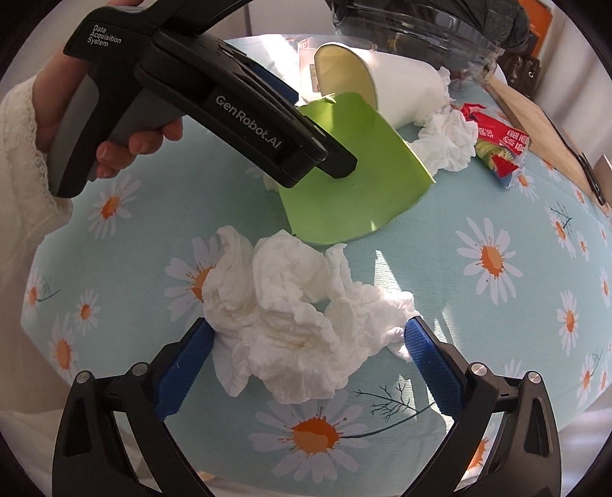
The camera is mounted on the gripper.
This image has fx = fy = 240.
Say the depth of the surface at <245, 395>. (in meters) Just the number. 0.101
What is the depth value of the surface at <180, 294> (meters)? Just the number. 0.121
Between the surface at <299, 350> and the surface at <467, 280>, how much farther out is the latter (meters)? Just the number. 0.033
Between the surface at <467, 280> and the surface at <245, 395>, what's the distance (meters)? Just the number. 0.144
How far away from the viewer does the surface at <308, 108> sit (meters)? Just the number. 0.122
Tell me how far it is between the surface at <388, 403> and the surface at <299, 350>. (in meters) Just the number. 0.059
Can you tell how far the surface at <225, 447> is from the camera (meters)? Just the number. 0.088
